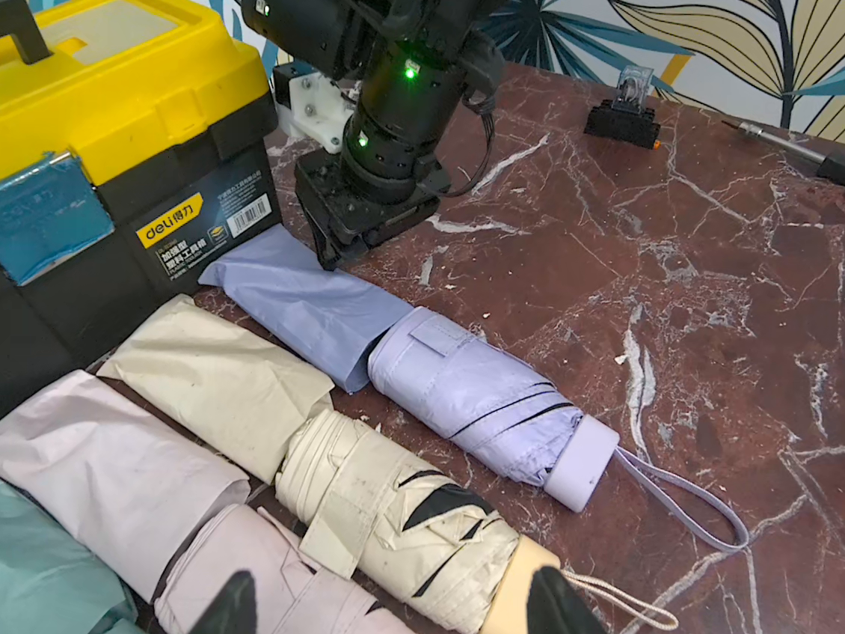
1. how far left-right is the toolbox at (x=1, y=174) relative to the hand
Left 0.221 meters
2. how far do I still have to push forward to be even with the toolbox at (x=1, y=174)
Around 0.222 meters
